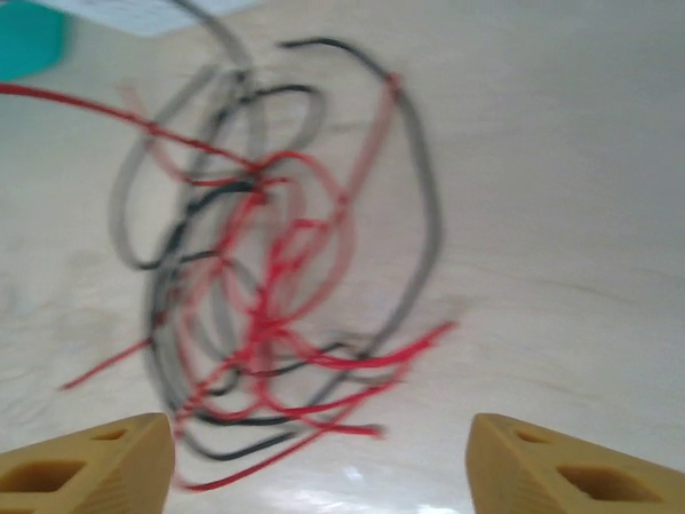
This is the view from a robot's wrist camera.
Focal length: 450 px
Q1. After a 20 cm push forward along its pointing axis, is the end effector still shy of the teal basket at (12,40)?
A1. yes

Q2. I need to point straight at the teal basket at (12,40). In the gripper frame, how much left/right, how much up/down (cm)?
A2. left by 21.5 cm and up by 7.6 cm

